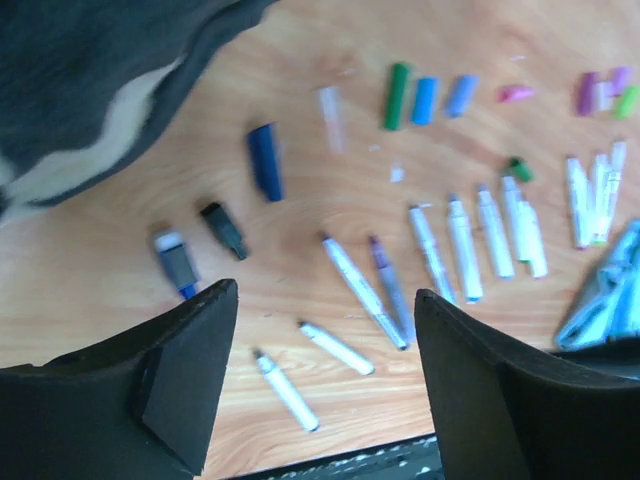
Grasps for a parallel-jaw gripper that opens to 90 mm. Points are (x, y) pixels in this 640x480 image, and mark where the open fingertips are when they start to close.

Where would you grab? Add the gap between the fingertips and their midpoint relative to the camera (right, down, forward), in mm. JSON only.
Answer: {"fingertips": [[237, 96], [287, 223]], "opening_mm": 76, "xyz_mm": [-34, -44, 217]}

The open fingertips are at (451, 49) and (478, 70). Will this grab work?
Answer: No

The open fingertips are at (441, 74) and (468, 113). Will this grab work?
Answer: Yes

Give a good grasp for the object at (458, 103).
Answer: [[444, 82], [466, 106]]

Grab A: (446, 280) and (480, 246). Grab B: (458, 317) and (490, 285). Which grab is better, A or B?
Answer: A

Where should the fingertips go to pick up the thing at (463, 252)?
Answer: [[447, 257], [472, 240]]

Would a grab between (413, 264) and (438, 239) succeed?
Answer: Yes

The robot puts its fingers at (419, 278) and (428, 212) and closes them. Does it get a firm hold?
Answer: No

